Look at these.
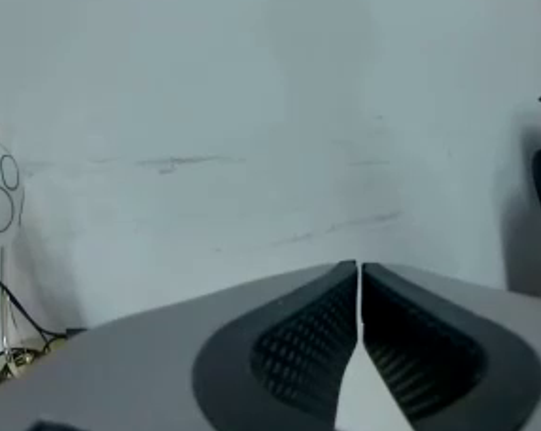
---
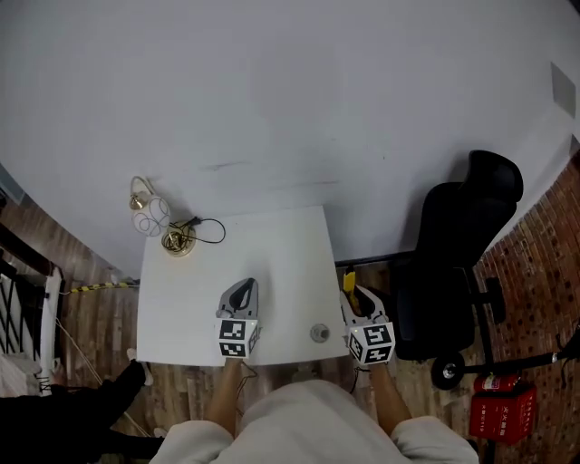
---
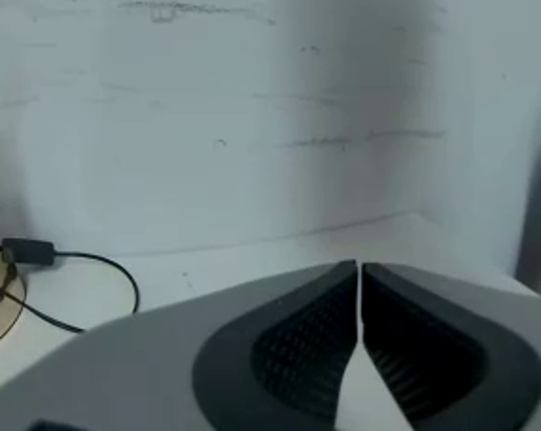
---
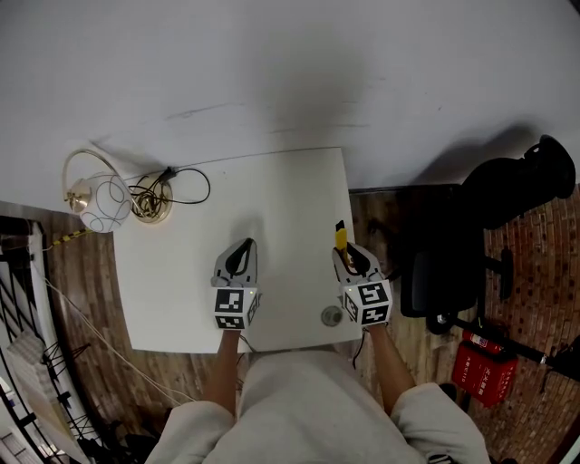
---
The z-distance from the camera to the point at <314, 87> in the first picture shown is 48.0 cm.
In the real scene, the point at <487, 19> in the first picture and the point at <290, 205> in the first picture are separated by 76.5 cm, point to point.
